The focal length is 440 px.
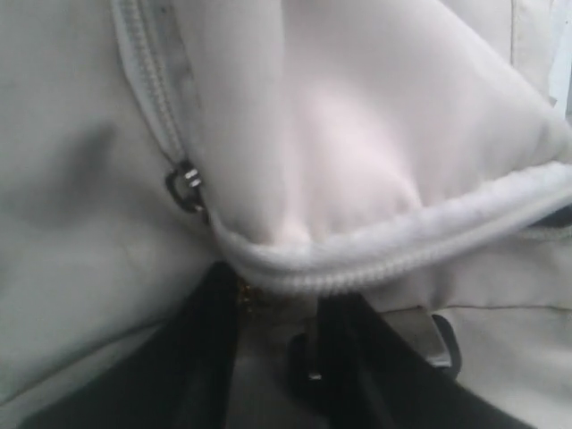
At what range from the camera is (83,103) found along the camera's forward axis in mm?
98

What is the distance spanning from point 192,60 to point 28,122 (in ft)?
0.12

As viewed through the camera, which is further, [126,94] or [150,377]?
[126,94]

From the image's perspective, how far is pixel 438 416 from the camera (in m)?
0.06

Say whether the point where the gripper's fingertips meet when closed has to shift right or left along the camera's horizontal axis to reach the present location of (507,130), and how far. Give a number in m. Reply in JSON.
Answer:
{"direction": "right", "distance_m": 0.056}

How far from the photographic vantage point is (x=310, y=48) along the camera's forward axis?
10.4 centimetres

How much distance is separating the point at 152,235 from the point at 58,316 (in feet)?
0.08

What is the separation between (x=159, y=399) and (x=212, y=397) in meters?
0.02

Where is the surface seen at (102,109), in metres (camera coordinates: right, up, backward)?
(-0.040, 0.019, -0.098)

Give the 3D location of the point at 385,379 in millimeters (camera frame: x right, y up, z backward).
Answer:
(17, -30, -72)

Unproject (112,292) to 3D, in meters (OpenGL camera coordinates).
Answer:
(-0.039, -0.022, -0.100)

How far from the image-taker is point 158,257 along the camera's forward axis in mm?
104

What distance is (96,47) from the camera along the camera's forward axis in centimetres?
9.9

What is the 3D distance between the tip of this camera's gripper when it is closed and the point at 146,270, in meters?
0.04

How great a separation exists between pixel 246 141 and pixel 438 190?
4.6cm

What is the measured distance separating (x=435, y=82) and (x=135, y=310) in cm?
9.0

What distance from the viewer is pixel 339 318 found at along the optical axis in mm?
96

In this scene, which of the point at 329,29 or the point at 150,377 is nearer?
the point at 150,377

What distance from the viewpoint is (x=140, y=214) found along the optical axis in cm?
10.2

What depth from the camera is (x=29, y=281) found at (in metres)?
0.10

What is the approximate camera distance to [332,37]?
4.16 inches

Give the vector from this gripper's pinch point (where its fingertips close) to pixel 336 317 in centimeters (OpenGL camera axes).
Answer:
(1.2, 0.5, 2.3)

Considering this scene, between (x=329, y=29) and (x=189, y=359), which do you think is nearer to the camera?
(x=189, y=359)
